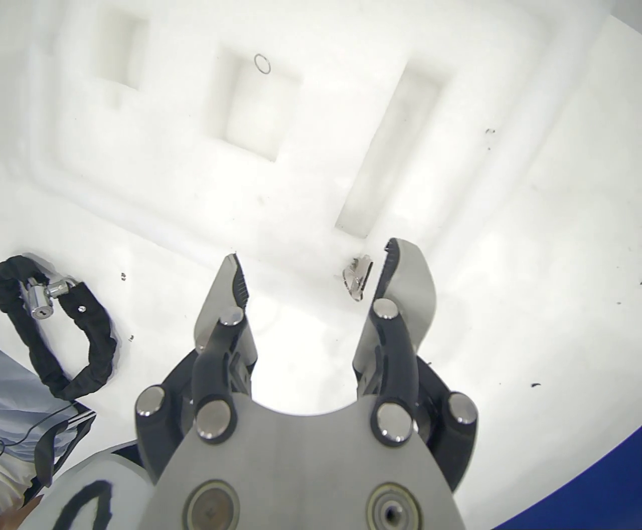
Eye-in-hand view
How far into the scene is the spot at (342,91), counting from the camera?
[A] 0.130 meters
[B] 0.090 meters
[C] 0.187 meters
A
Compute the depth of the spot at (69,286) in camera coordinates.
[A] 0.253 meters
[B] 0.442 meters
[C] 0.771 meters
A
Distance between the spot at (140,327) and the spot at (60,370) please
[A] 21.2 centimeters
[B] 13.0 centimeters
A
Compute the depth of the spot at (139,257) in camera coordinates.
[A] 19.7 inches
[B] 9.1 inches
B
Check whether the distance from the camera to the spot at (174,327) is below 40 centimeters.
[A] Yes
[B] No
A
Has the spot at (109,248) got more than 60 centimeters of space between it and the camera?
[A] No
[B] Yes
A
